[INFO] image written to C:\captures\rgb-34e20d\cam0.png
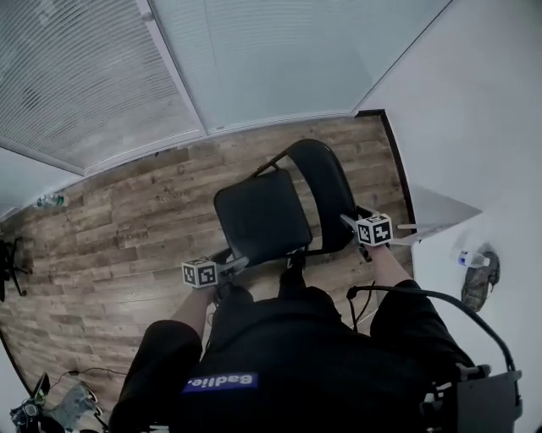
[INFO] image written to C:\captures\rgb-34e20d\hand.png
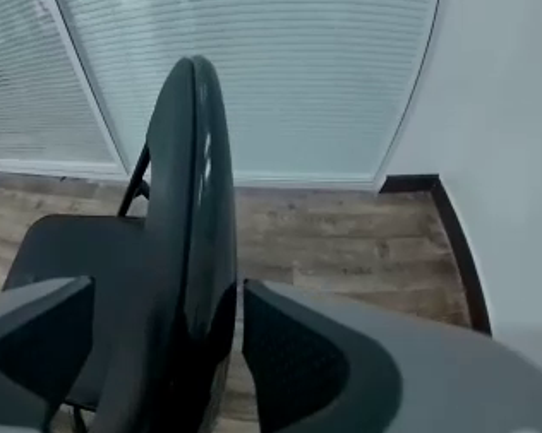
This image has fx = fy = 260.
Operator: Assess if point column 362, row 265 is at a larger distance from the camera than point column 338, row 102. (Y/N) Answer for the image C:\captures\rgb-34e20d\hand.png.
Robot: Y.
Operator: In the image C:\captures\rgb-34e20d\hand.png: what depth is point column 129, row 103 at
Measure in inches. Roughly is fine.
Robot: 30 inches.
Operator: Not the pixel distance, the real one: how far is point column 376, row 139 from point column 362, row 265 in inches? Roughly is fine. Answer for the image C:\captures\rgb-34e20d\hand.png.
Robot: 19 inches.
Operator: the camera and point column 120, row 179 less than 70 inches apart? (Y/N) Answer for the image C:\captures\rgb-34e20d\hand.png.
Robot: Y.
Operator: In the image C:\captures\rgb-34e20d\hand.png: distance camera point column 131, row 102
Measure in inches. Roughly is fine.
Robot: 30 inches.
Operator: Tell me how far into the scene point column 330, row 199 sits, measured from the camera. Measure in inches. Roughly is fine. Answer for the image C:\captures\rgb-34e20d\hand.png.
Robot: 47 inches.
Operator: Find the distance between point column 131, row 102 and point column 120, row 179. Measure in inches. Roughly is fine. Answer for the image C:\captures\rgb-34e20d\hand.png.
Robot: 18 inches.
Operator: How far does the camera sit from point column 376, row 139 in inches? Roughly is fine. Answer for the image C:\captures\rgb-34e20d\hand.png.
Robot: 40 inches.
